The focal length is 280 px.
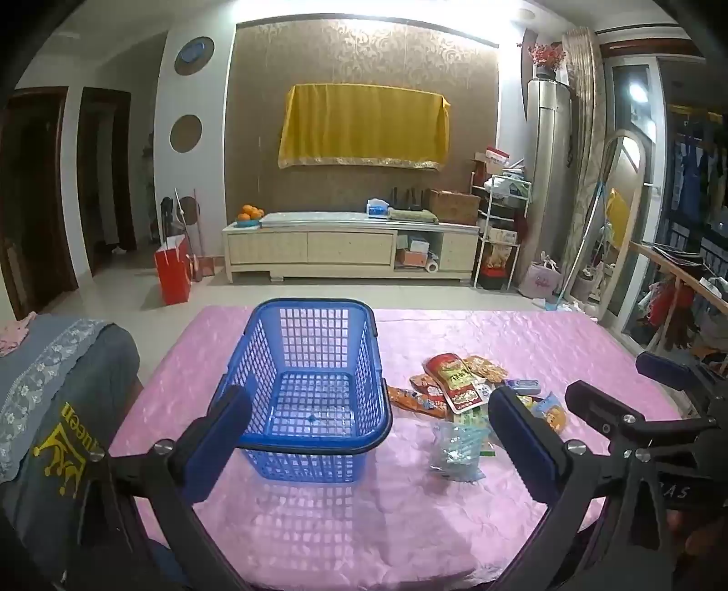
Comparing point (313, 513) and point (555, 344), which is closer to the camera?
point (313, 513)

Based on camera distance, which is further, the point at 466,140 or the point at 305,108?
the point at 466,140

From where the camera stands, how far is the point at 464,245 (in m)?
1.806

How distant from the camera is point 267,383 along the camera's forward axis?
0.404 meters

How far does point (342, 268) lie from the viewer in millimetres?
1807

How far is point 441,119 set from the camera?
1596mm

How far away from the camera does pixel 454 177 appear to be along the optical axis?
1.895 metres

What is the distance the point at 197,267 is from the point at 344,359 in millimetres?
1829

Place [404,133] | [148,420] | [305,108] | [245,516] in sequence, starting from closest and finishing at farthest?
[245,516] → [148,420] → [305,108] → [404,133]

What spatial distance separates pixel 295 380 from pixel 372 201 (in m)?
1.561

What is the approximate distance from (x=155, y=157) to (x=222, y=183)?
0.715 metres

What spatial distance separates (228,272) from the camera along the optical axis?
173.1 cm

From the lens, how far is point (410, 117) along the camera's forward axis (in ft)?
5.266

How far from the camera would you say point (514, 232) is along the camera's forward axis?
170.0 centimetres

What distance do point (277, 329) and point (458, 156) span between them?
198.2 cm

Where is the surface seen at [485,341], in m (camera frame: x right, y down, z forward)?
(0.263, 0.083, 0.582)

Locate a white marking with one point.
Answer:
(671, 492)

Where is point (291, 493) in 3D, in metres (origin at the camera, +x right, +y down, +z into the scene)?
(-0.092, 0.227, 0.271)
